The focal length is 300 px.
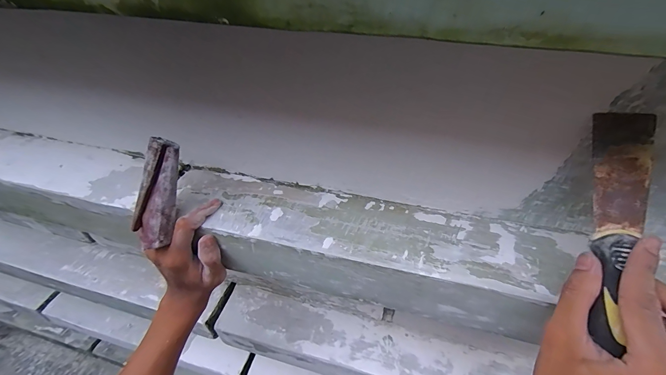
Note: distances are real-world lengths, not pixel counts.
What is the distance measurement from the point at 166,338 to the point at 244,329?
0.191m

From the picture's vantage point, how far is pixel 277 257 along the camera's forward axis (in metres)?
0.317

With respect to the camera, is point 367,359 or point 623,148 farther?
point 367,359

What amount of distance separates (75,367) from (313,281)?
5.612ft

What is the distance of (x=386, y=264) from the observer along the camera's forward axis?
282 millimetres

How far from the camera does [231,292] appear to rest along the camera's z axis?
56.5cm

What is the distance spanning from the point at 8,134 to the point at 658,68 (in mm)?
735

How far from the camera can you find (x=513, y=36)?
0.128 meters

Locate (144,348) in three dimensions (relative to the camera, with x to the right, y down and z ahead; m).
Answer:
(-0.212, 0.181, 0.341)

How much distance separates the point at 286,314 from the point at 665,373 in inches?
18.42

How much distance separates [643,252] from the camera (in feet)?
0.648

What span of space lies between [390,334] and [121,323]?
0.732 metres

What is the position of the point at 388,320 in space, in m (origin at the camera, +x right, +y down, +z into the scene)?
(0.095, 0.228, 0.520)

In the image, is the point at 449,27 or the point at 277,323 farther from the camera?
the point at 277,323

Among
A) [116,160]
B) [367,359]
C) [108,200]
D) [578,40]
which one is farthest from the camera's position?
[367,359]

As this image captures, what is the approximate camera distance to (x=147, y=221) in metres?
0.305

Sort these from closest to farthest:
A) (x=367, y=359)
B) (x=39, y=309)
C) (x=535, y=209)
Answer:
(x=535, y=209)
(x=367, y=359)
(x=39, y=309)

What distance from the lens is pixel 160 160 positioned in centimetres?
29.8

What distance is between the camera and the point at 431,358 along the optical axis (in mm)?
482

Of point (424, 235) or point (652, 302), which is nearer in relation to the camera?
point (652, 302)

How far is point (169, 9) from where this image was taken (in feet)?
0.525

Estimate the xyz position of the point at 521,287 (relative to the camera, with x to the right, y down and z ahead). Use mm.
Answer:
(164, 87, 263)

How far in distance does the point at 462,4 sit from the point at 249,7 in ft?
0.322
